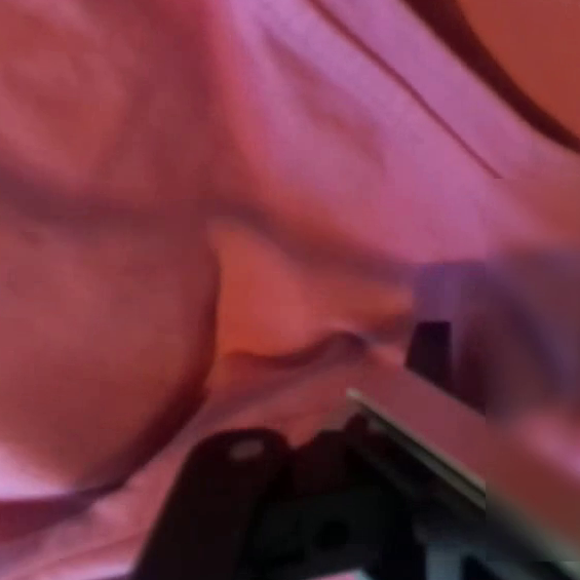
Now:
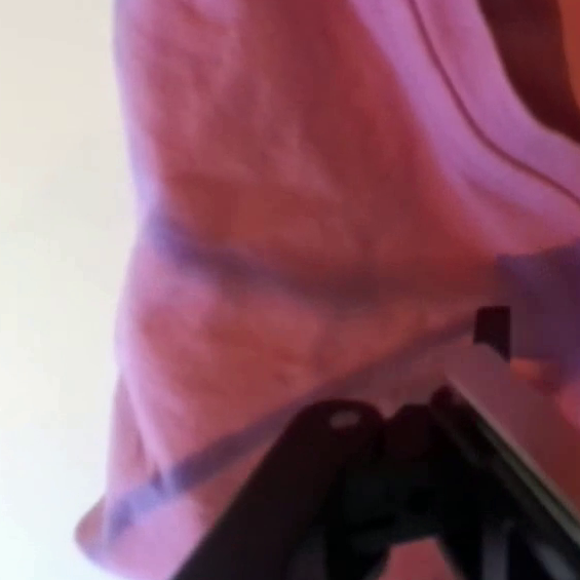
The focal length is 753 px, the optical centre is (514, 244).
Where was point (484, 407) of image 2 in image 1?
on the gripper
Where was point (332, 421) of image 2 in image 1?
on the gripper
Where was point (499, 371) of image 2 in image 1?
on the gripper
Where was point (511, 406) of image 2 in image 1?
on the gripper
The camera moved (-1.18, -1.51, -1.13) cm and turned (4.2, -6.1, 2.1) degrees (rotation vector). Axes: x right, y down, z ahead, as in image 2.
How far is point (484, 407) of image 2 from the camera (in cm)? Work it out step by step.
Match in image 1: it moves with the camera, so can't triangulate
Depth by eye: about 11.4 cm
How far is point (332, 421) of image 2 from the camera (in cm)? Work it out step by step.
Match in image 1: it moves with the camera, so can't triangulate
Depth by eye: about 10.8 cm
